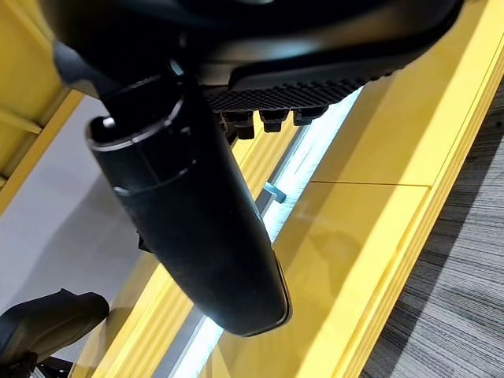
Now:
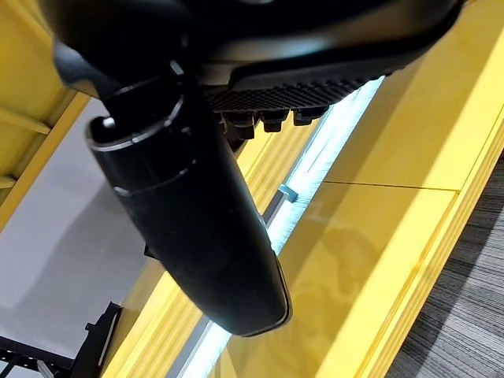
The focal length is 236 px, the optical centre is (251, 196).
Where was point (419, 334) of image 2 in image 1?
[399, 322]
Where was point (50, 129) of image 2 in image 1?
[41, 129]
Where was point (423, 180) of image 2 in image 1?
[399, 177]
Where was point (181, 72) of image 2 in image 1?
on the gripper
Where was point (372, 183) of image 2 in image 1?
[354, 181]
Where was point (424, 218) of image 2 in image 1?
[400, 212]
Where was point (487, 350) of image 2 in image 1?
[461, 333]
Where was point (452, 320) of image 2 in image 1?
[429, 307]
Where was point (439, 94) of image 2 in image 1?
[414, 98]
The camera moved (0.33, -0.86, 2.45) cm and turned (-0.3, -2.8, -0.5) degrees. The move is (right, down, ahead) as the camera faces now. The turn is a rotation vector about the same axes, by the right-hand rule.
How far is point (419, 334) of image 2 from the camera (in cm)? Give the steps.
Match in image 1: (399, 322)
Lens distortion: small
Corrected for the turn = (399, 322) rotated by (0.3, 2.8, 0.5) degrees = (414, 326)
Parallax in y = 326 − 334 = -8 px, too small to triangulate
Depth ≈ 57.1 cm
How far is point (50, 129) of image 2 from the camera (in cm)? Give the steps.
Match in image 1: (41, 129)
Lens distortion: small
Corrected for the turn = (41, 129) rotated by (0.3, 2.8, 0.5) degrees = (61, 129)
Parallax in x = 61 − 50 = 11 px
Pixels from centre = 61 − 251 = -190 px
Depth = (focal length × move right − pixels from centre × move ahead) ÷ parallax = (236 × 0.33 − (-190) × 2.45) ÷ 11 = (77.88 − (-465.5)) ÷ 11 = 543.38 ÷ 11 = 49.4 cm
